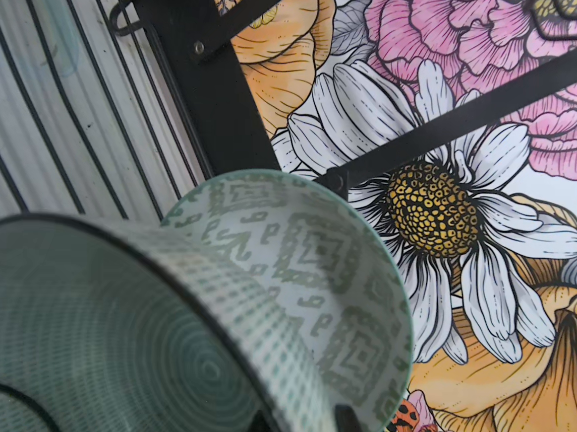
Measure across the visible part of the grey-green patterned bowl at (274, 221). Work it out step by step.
Physical span ≈ 9.9 cm
Edge pixels: (219, 176), (409, 373)
Span in the image = √((409 − 219)² + (373 − 176)²) = 274 px
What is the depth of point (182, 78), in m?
0.20
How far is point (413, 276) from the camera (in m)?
0.37
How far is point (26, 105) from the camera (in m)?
0.15
